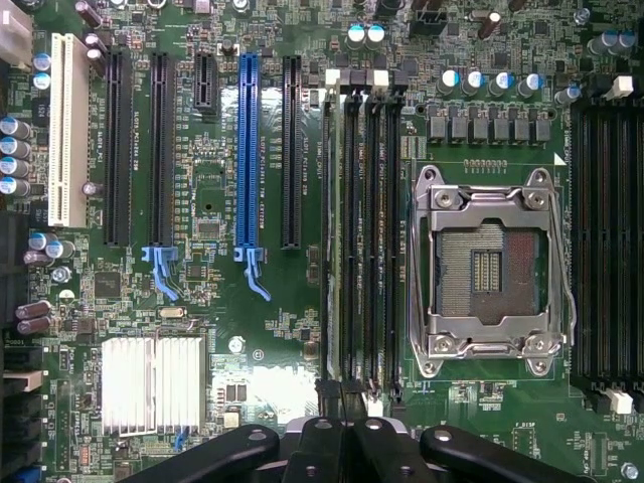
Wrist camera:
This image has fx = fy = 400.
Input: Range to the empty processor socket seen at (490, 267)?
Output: 19.2 cm or so.
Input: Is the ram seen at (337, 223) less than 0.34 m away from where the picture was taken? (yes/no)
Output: Yes.
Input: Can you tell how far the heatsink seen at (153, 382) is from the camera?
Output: 17.9 cm.
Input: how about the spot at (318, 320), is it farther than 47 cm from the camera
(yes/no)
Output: No.
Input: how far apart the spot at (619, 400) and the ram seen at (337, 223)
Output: It's about 15.2 cm.
